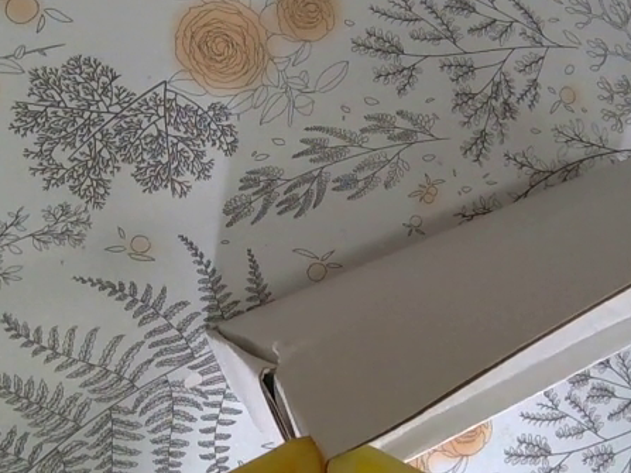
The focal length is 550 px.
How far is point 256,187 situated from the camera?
0.235m

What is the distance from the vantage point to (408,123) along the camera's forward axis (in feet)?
0.843

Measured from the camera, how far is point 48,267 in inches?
8.26

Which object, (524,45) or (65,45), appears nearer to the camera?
(65,45)

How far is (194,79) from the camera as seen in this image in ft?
0.764

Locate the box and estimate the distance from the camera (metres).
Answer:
[494,309], 0.120 metres

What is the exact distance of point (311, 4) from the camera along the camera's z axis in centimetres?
25.1

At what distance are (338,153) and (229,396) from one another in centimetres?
11.4

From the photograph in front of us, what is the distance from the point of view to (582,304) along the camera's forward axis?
0.378 feet

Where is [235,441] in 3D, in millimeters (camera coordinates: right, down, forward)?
(-33, 84, 220)

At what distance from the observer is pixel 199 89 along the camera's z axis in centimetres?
23.3

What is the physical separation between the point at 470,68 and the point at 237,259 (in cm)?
14.5

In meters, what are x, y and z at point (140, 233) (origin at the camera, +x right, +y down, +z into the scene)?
(-0.070, -0.001, 0.220)

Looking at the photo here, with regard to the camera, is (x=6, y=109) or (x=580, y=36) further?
(x=580, y=36)

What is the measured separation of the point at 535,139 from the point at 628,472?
0.174 meters

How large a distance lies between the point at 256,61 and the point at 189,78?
0.030 metres

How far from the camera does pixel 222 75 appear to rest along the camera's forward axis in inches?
9.30

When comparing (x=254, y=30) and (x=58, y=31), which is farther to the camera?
(x=254, y=30)
